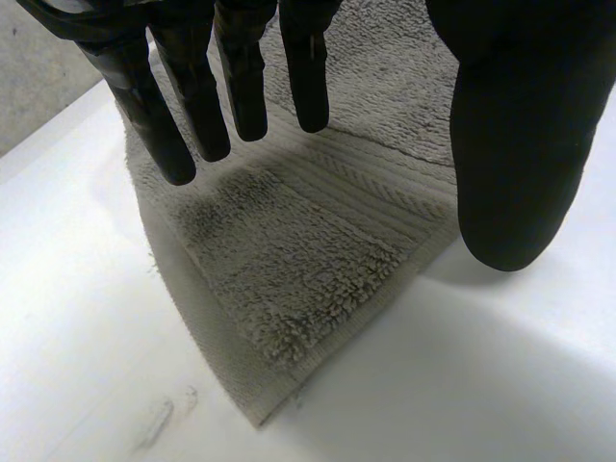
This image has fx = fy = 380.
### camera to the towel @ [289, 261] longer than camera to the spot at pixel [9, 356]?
No.

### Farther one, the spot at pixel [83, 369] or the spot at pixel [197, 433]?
The spot at pixel [83, 369].

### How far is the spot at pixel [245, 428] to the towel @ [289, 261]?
5.7 centimeters.

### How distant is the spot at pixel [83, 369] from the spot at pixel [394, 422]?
12.8 centimeters.

